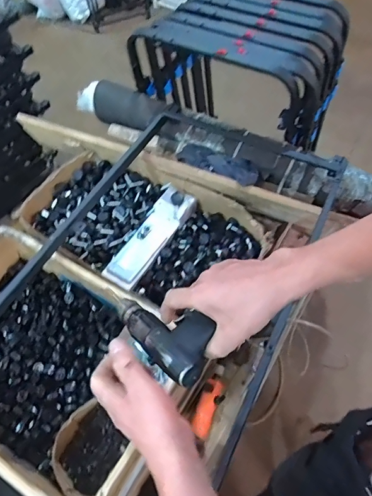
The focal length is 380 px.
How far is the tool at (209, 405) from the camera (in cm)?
80.5
